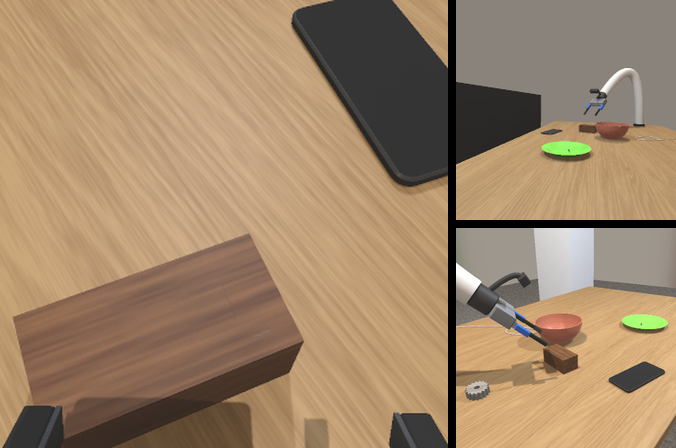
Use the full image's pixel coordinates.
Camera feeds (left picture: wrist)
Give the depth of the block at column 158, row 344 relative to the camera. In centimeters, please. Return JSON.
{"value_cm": 22.0}
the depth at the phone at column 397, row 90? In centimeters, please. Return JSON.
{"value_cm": 34.7}
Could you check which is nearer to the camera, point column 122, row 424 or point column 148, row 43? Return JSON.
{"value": "point column 122, row 424"}
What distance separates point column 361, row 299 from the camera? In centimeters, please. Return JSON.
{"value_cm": 28.2}
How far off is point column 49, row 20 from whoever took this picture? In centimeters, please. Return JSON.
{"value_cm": 38.4}
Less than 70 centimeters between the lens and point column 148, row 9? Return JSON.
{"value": true}
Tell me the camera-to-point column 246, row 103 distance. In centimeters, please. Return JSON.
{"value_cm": 34.9}
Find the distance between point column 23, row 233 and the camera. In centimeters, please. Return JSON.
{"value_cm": 29.6}
